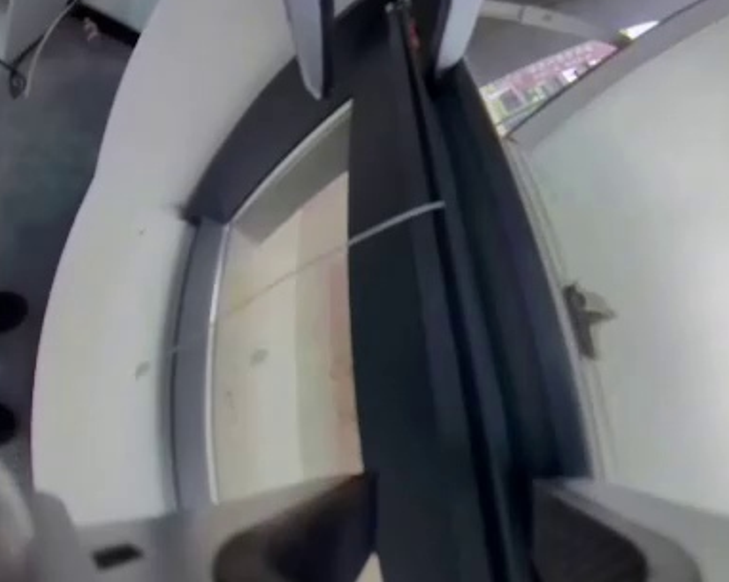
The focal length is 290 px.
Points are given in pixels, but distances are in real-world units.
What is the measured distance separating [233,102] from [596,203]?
0.68m

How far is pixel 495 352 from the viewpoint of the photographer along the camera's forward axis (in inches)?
4.02

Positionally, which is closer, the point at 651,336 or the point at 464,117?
the point at 464,117

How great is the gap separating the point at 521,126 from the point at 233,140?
1.866 feet

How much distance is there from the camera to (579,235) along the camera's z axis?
0.37m

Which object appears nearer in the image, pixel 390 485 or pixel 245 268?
pixel 390 485

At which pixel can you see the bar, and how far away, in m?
(441, 430), 0.101 m

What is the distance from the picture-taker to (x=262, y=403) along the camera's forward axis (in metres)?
0.69

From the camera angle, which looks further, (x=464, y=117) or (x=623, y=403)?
(x=623, y=403)

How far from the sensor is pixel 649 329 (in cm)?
24.9

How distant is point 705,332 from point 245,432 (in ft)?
2.83

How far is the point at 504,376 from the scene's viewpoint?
97mm

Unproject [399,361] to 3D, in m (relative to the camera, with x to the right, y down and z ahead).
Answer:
(0.015, 0.032, 0.128)

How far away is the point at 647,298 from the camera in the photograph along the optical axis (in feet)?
0.85

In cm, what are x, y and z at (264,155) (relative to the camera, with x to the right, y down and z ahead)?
(-22.2, -28.9, 61.8)

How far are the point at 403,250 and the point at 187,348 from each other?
2.147 feet

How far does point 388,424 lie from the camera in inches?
4.96

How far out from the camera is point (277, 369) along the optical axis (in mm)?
785
